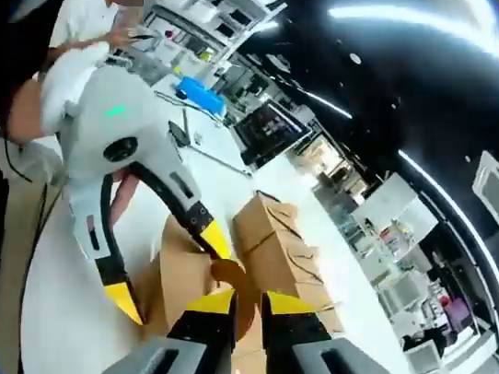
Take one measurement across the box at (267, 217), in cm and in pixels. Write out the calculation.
Real size ≈ 12.7 cm
Endpoints: (236, 231), (295, 206)
Size in the image = √((295 - 236)² + (231 - 206)²) = 64 px
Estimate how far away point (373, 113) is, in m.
3.07
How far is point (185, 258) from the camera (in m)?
0.15
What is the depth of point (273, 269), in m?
0.28
